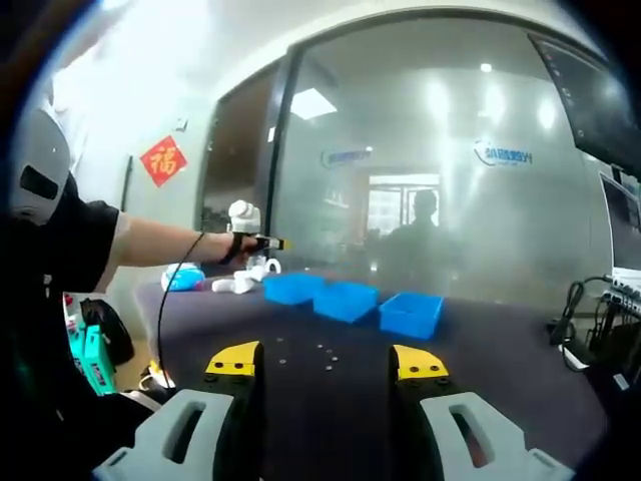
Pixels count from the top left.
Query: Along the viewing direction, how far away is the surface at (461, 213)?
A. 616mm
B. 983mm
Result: A
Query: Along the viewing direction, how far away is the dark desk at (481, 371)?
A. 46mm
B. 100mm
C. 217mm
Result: C
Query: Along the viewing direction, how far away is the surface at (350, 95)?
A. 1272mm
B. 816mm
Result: B
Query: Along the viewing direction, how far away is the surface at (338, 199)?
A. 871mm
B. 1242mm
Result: A
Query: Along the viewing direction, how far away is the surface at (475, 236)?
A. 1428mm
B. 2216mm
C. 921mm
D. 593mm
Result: D
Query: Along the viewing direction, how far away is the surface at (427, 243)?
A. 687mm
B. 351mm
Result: A
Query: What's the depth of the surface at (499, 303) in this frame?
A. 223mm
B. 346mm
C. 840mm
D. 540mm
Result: D
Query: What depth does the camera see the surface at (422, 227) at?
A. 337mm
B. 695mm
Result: B
